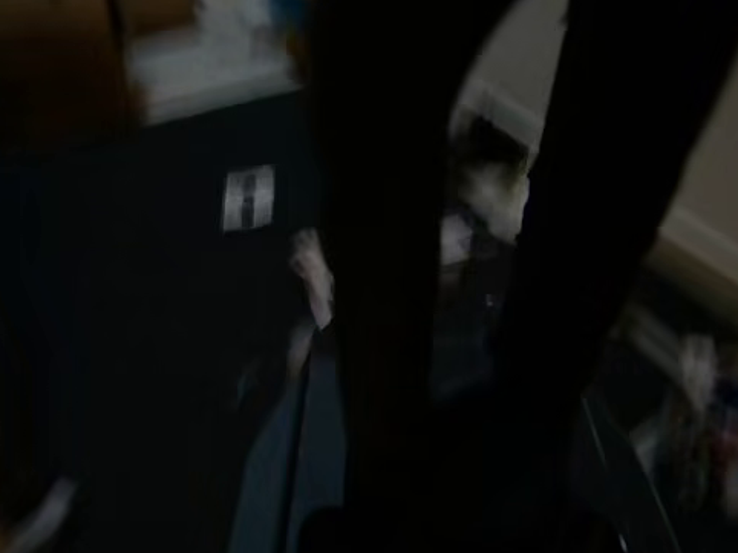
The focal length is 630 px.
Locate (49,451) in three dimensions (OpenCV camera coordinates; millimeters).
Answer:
(-438, 239, 871)

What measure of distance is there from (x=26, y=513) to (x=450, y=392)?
2.877ft

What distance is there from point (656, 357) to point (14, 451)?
3.039ft

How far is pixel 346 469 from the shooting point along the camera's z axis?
0.229 ft

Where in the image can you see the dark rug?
(126,328)

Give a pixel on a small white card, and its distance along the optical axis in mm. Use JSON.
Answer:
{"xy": [251, 196], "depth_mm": 1285}

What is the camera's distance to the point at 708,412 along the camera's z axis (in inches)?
34.60

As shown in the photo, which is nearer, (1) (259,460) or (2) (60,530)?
(1) (259,460)

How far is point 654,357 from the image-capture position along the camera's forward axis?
0.981 m

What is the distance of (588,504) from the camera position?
6.7 centimetres

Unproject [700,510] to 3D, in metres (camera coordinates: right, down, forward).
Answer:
(0.430, 0.304, 0.802)

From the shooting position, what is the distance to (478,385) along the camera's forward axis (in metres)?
0.064

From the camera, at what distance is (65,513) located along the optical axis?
2.572 feet

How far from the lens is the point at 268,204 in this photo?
126.8 centimetres

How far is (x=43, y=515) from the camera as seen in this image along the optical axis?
0.774 meters

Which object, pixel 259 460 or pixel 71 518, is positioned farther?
pixel 71 518

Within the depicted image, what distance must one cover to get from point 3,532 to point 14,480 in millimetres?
59
